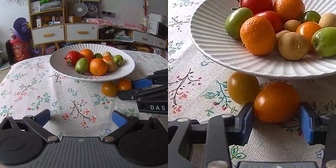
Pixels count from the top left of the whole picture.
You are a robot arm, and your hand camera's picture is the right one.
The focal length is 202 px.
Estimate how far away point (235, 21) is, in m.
0.191
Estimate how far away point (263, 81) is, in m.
0.189
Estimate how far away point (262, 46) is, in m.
0.174
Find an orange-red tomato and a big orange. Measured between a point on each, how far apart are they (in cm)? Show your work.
Orange-red tomato: pixel (277, 102), depth ≈ 14.4 cm
Big orange: pixel (258, 36), depth ≈ 17.1 cm
Offset across the image ≈ 5.4 cm
Depth offset = 17.1 - 14.4 = 2.7 cm
Straight-line distance = sqrt(offset across the image^2 + depth offset^2) = sqrt(5.4^2 + 2.7^2) = 6.0 cm
